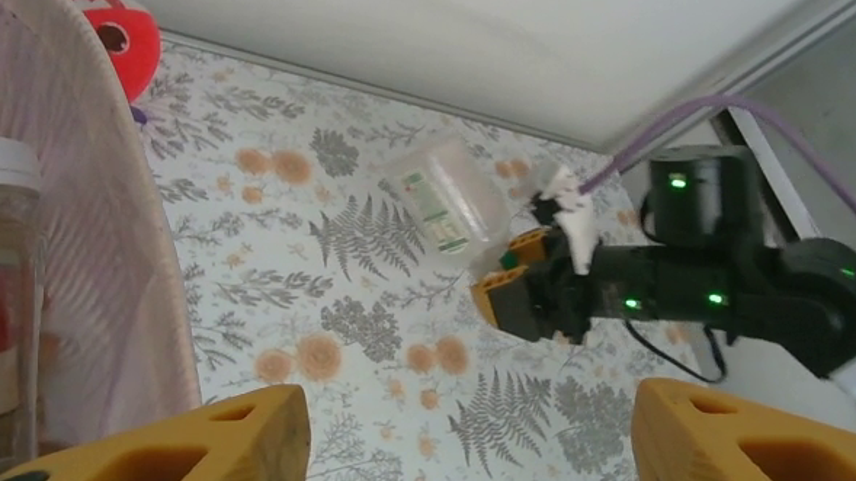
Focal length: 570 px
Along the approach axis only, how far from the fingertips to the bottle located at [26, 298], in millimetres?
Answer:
102 millimetres
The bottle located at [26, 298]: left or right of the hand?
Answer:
left
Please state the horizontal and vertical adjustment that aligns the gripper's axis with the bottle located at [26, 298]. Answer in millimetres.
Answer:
163 millimetres left, 53 millimetres down
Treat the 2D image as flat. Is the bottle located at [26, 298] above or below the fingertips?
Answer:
above
